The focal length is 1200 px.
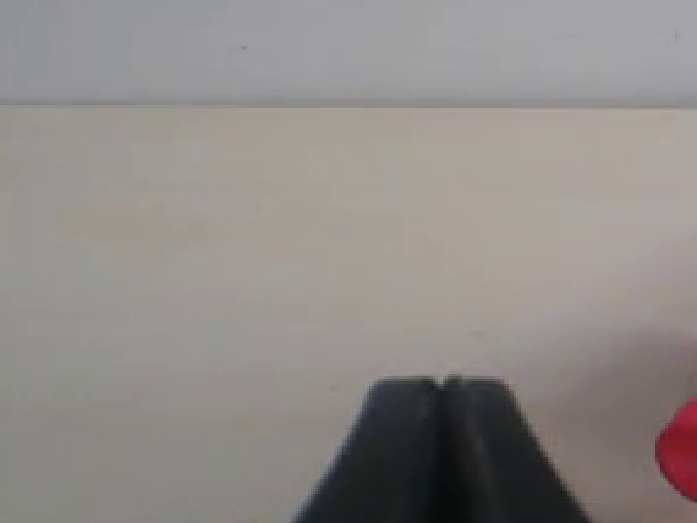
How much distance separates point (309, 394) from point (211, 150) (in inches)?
8.63

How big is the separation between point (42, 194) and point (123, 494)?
227 millimetres

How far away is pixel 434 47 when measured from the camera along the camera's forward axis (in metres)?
0.69

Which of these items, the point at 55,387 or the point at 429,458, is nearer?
the point at 429,458

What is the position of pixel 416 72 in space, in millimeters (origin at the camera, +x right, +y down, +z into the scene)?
(40, -111, 700)

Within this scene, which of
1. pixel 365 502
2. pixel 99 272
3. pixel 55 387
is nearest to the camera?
pixel 365 502

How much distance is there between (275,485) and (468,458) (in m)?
0.34

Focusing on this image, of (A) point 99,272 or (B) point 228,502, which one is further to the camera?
(A) point 99,272

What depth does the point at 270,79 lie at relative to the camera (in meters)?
0.70

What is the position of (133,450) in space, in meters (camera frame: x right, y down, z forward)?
(-0.077, 0.068, 0.452)

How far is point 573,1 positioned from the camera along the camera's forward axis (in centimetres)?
67.4

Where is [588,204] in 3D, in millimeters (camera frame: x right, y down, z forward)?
(122, -29, 605)

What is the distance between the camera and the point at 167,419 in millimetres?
466

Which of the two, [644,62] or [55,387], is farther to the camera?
[644,62]

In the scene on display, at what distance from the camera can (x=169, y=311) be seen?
1.726 feet

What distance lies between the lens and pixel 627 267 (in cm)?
55.3

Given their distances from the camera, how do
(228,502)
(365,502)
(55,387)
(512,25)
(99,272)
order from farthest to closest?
(512,25) > (99,272) > (55,387) > (228,502) > (365,502)

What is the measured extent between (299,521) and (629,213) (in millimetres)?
526

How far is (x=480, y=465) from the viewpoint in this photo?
0.10 m

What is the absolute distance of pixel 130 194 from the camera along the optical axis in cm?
61.4

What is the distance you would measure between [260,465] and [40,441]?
0.08m

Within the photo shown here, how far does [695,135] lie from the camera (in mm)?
670

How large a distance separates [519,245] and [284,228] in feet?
0.37
